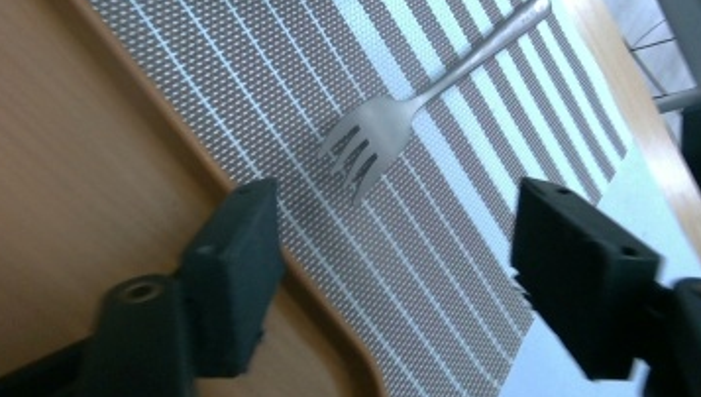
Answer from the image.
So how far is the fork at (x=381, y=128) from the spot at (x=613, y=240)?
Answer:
9.3 cm.
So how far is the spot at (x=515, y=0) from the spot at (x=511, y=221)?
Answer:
11.2 cm.
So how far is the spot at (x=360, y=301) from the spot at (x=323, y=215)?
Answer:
3.1 cm.
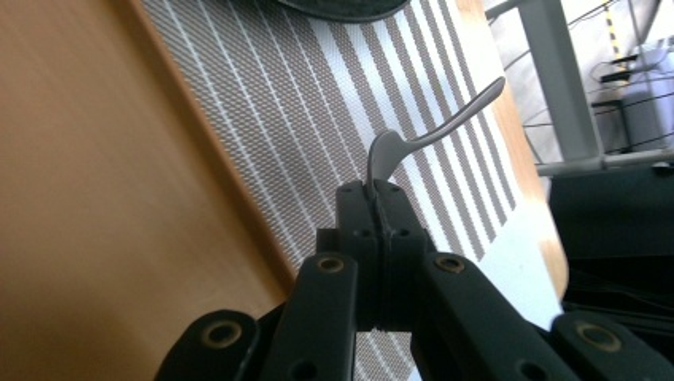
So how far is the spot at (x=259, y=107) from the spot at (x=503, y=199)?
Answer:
21.3 cm.
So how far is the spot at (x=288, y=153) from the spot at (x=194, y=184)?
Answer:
4.3 cm.
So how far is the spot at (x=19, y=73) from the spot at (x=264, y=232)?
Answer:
8.3 cm.
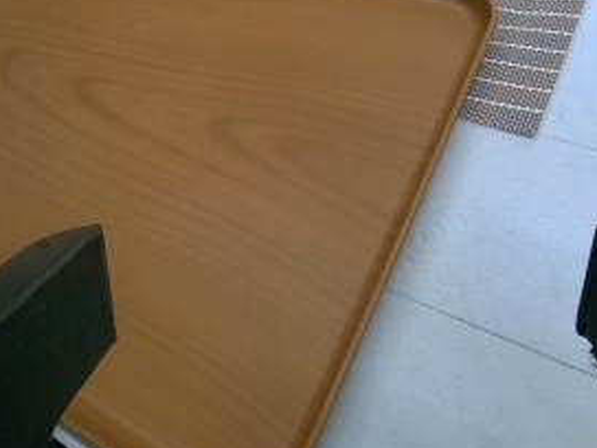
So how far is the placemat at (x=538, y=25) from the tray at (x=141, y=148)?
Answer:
20.9 cm.
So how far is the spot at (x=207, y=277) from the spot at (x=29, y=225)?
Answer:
10.1 cm.
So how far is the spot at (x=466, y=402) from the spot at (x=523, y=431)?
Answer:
1.9 cm.
